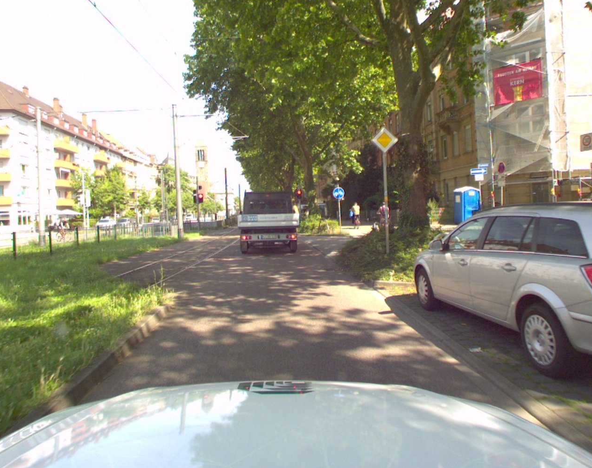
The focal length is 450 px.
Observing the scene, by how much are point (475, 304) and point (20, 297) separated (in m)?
7.33

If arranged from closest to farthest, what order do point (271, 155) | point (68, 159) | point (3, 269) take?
point (3, 269) → point (271, 155) → point (68, 159)

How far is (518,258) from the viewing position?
445 cm

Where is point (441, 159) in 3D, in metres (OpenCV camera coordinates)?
(12.40, -6.38, 39.41)

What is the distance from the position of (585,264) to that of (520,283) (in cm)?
77

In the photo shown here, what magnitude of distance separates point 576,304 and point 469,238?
1.96 metres

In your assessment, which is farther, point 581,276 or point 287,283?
point 287,283

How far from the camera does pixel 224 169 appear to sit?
55.5 meters

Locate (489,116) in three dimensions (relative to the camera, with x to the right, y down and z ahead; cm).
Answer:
(1127, -685, 2700)

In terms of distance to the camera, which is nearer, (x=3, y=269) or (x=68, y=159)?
(x=3, y=269)

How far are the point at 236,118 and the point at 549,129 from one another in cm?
1864

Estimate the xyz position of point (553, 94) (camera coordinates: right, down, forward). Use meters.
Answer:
(13.89, -7.51, 25.14)

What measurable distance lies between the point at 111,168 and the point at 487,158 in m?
65.9

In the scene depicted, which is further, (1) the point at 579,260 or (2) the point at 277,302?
(2) the point at 277,302

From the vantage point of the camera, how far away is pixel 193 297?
8011 mm

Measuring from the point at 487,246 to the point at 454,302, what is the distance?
1.00 meters

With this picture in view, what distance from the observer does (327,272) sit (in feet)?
35.8

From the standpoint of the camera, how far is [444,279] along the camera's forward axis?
6.07m

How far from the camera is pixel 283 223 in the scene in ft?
49.7

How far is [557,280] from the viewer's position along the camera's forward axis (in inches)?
154

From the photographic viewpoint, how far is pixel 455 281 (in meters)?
5.68

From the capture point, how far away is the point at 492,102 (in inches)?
1056

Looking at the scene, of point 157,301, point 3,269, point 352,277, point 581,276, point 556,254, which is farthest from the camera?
point 3,269
